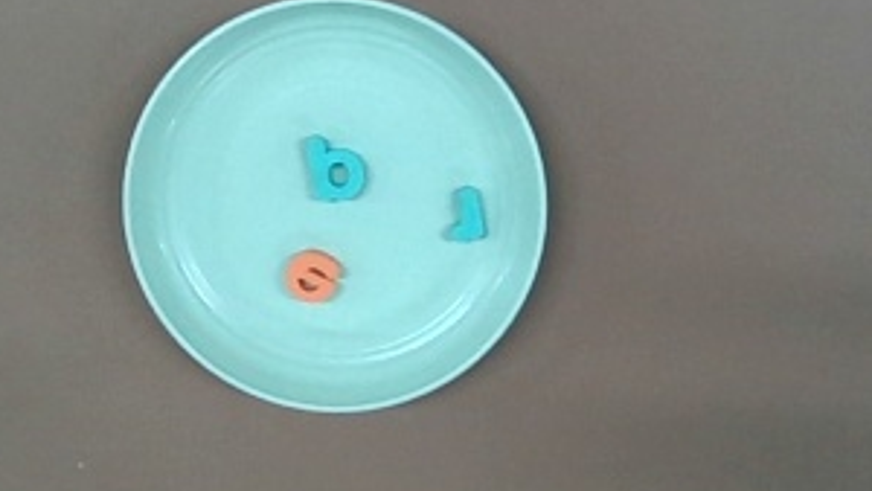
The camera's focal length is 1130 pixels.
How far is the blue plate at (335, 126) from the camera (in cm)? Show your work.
True span ≈ 19.7 cm
Edges: (123, 204), (545, 204)
Span in the image = 545 - 123 = 422 px
Depth = focal length · true span / span in the image = 1130 · 19.7 / 422 = 52.8 cm
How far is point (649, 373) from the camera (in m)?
0.563
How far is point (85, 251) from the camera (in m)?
0.560
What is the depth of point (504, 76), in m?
0.538
